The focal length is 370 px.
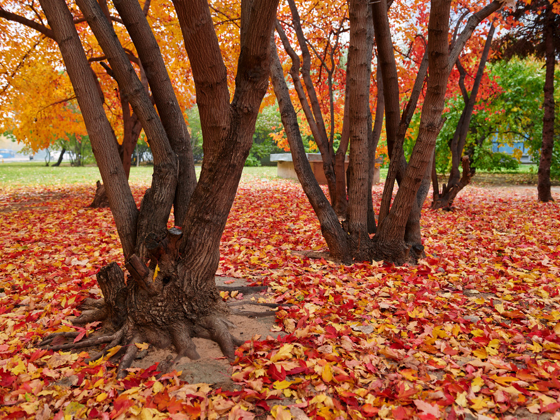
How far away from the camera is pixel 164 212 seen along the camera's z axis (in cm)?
261

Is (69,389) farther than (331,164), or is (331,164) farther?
(331,164)

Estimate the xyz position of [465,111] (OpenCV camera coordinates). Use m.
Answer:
(3.75, -1.99, 7.41)

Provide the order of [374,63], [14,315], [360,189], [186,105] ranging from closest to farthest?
[14,315], [360,189], [374,63], [186,105]

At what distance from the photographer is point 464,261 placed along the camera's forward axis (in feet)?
14.0

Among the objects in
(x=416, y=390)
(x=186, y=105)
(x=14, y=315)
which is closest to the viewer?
(x=416, y=390)

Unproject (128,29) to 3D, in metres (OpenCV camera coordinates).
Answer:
(-1.07, -1.28, 2.61)

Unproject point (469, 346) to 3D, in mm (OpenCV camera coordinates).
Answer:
(1280, 918, 2470)

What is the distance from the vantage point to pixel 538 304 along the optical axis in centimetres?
303

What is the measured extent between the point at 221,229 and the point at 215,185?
0.32 m

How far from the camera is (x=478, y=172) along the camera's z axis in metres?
18.7

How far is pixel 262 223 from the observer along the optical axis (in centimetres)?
632

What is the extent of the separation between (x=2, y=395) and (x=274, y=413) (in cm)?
143

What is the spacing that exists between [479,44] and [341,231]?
6.59 m

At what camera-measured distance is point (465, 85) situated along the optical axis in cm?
961

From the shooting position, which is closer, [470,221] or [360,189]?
[360,189]

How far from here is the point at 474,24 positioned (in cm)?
386

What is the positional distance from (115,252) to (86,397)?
9.23 feet

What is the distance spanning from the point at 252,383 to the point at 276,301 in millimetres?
1106

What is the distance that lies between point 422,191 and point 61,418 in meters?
3.93

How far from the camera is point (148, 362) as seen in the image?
229 centimetres

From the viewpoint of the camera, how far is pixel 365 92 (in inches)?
147

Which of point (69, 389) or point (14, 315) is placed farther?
point (14, 315)
